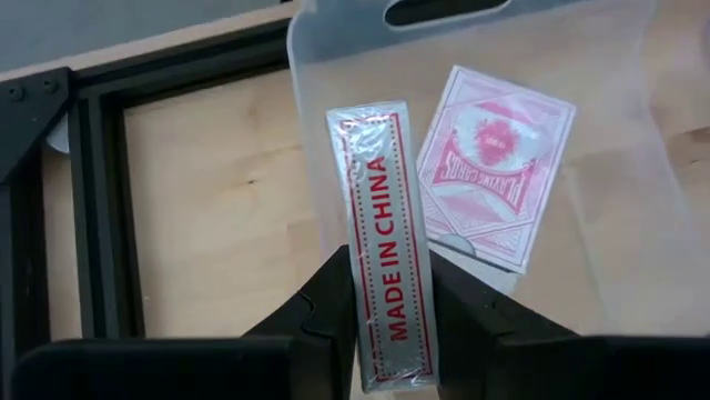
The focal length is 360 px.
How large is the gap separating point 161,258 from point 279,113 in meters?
0.11

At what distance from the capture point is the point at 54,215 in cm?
20.9

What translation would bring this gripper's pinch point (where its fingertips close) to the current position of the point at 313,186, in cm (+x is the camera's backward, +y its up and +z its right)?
(-9.6, 2.9, -3.5)

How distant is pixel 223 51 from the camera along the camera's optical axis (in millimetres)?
207

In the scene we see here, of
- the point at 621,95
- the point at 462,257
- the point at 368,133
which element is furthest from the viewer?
the point at 621,95

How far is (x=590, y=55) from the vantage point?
0.686 ft

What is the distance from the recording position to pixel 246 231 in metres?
0.20

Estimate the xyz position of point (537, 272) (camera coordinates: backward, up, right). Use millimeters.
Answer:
(-189, -36, 95)

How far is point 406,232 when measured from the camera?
0.08m

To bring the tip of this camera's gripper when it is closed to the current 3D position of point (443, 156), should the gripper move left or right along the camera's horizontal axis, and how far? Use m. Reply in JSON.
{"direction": "right", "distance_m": 0.032}

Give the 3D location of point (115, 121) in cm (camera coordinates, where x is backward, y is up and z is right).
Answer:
(-21.2, 4.9, -14.4)

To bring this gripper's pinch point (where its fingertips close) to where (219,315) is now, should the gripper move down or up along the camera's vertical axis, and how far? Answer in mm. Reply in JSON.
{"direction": "down", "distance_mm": 42}

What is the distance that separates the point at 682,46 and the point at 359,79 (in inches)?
7.40

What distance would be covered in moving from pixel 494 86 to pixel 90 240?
226 millimetres

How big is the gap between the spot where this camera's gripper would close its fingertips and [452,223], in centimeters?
7.0

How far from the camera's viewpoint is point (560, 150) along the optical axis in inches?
7.00

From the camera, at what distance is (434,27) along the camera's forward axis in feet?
0.71

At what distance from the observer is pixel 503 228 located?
0.17 meters

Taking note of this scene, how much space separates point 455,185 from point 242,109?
13.4 cm

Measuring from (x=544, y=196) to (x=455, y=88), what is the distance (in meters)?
0.07

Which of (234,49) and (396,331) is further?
(234,49)

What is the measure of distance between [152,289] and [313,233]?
97 millimetres

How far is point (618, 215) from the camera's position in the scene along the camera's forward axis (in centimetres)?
19.2

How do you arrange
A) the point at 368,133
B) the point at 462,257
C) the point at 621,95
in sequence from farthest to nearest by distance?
the point at 621,95 → the point at 462,257 → the point at 368,133

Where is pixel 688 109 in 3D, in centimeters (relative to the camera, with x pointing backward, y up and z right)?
(-19.9, 5.3, 18.6)

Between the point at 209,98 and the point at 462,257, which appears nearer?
the point at 462,257
